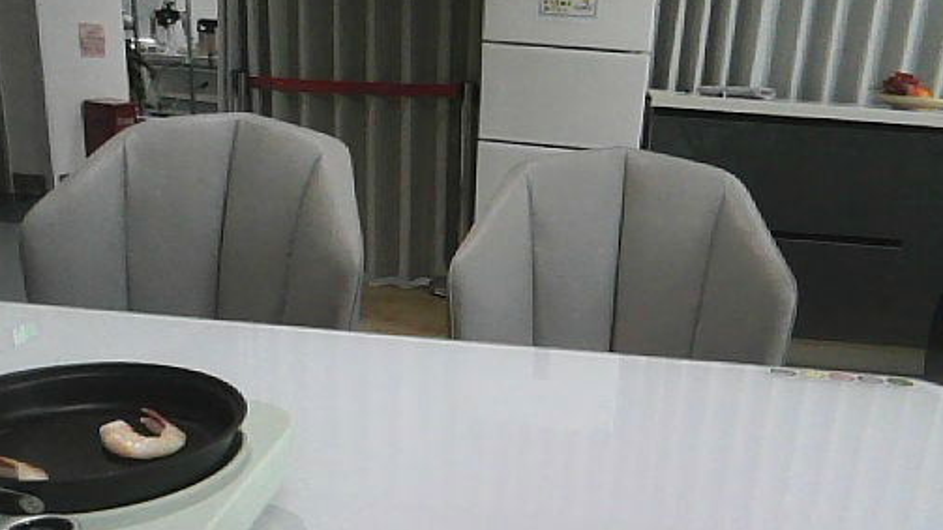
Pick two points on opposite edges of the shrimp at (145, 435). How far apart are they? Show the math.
Physical size ≈ 3.8 cm
Edge pixels: (109, 451), (173, 424)
Size in pixels = √((173 - 109)² + (451 - 424)²) = 69 px
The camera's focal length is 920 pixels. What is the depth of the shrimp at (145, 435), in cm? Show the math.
Depth = focal length · physical size / size in pixels = 920 · 3.8 / 69 = 50.7 cm
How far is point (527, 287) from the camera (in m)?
1.33
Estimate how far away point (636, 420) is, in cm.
75.4
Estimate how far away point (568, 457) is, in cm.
67.3
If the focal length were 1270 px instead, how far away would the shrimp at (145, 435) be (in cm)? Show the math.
Depth = focal length · physical size / size in pixels = 1270 · 3.8 / 69 = 69.9 cm
